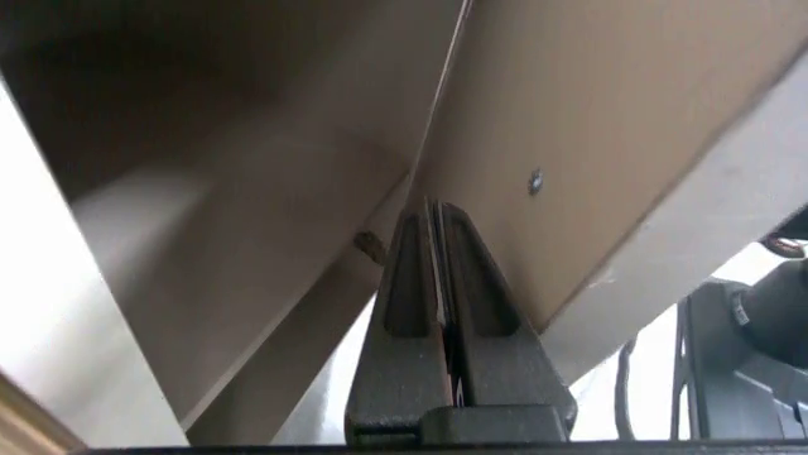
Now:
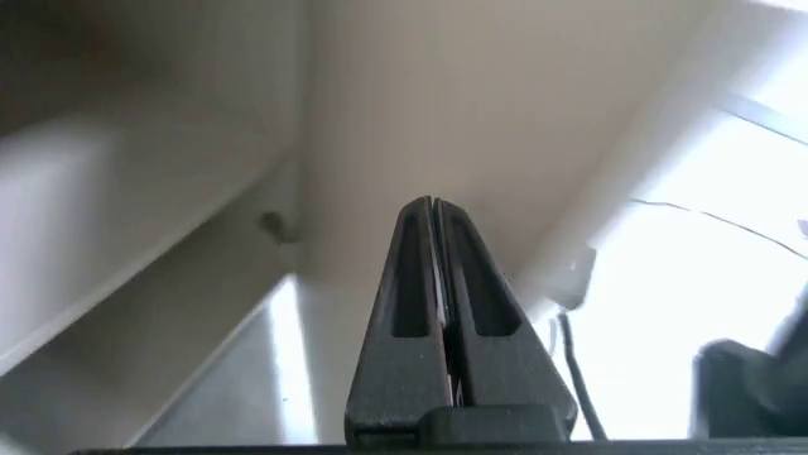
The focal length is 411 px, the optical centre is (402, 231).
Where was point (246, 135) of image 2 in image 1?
[358, 156]
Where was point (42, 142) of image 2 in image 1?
[173, 165]
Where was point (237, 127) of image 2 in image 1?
[347, 147]
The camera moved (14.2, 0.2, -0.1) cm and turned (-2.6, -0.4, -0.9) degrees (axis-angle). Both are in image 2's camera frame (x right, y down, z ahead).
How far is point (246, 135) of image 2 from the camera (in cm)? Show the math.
Match in image 1: (358, 156)
Lens distortion: small
With the camera's turn undone = (358, 156) rotated by (2.6, 0.4, 0.9) degrees = (362, 136)
Parallax in x = 362 - 246 = 116 px
Pixels from centre = 362 - 402 = -40 px
Depth = (focal length * move right - pixels from centre * move ahead) / parallax = (411 * 14.2 - (-40) * (-0.1)) / 116 = (5836.2 - 4) / 116 = 5832.2 / 116 = 50.3 cm
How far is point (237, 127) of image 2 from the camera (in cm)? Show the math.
Match in image 1: (347, 147)
Lens distortion: small
With the camera's turn undone = (347, 147) rotated by (2.6, 0.4, 0.9) degrees = (351, 127)
Parallax in x = 351 - 237 = 114 px
Pixels from centre = 351 - 402 = -51 px
Depth = (focal length * move right - pixels from centre * move ahead) / parallax = (411 * 14.2 - (-51) * (-0.1)) / 114 = (5836.2 - 5.1) / 114 = 5831.1 / 114 = 51.2 cm
